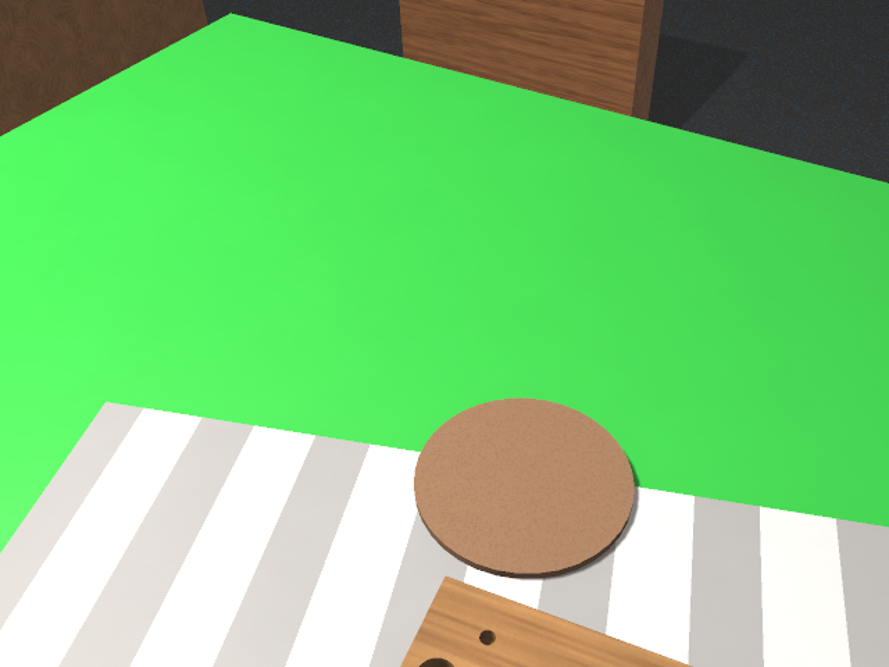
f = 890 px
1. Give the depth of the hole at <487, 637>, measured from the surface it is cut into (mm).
5
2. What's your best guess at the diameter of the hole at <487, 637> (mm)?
5
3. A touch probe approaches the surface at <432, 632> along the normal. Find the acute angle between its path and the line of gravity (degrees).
0
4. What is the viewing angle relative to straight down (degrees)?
48
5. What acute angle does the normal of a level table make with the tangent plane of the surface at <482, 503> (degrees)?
90
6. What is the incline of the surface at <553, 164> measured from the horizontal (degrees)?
0
